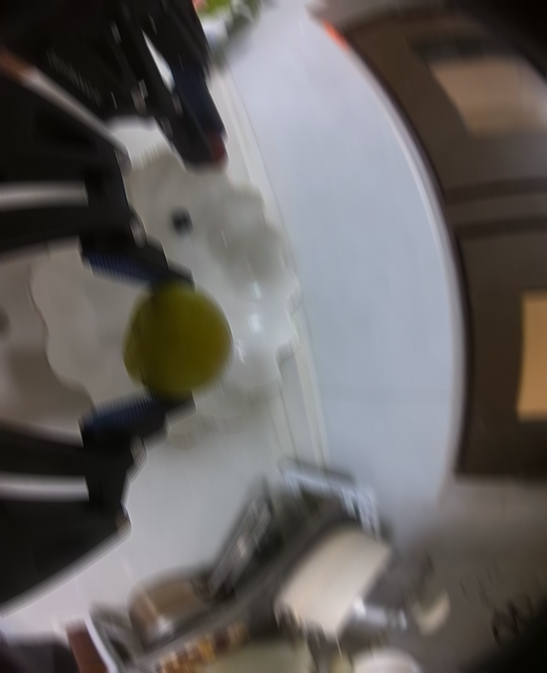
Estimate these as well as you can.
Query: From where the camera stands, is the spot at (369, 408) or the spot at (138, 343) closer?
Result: the spot at (138, 343)
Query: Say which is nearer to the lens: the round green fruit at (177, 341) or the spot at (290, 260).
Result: the round green fruit at (177, 341)
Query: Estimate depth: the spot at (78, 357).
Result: 17.6 cm
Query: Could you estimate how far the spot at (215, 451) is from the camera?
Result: 30.5 cm
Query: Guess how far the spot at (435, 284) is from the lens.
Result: 20.7 cm
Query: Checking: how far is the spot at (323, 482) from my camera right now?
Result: 30.0 cm
